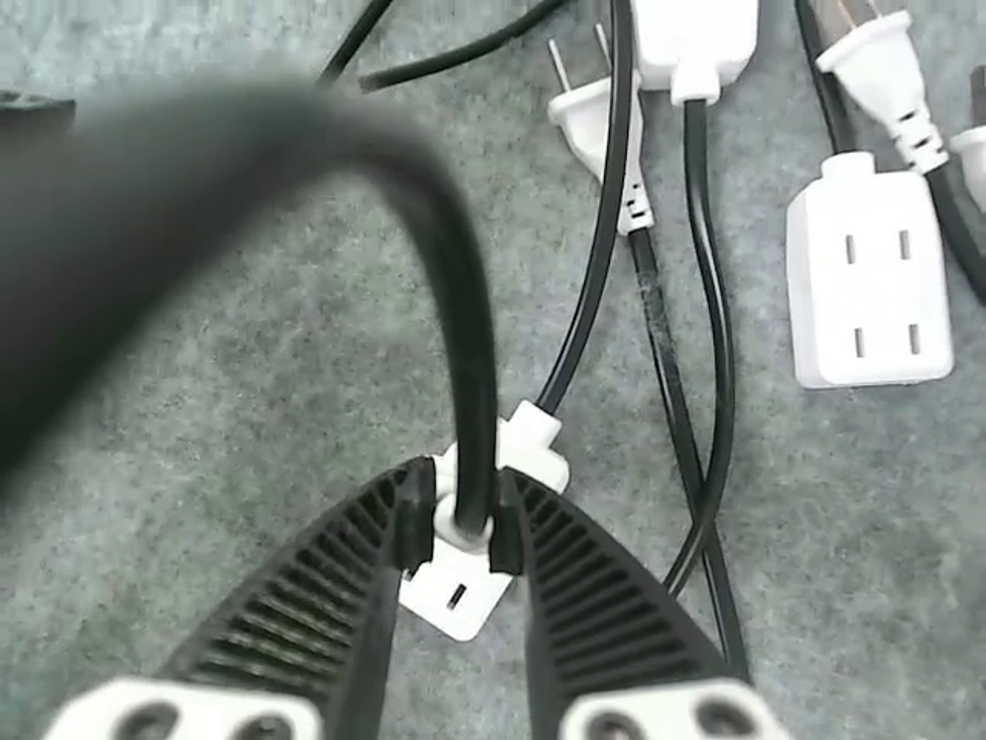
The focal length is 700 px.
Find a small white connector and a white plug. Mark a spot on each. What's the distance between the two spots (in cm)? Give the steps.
Small white connector: pixel (453, 592), depth: about 17.5 cm
White plug: pixel (697, 45), depth: about 18.2 cm
Difference across the image: about 15.3 cm
Depth difference = 18.2 - 17.5 = 0.7 cm
Total distance = sqrt(difference across the image^2 + depth difference^2) = sqrt(15.3^2 + 0.7^2) = 15.3 cm
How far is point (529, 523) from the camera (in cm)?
11.3
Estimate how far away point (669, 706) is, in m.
0.08
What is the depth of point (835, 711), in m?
0.18
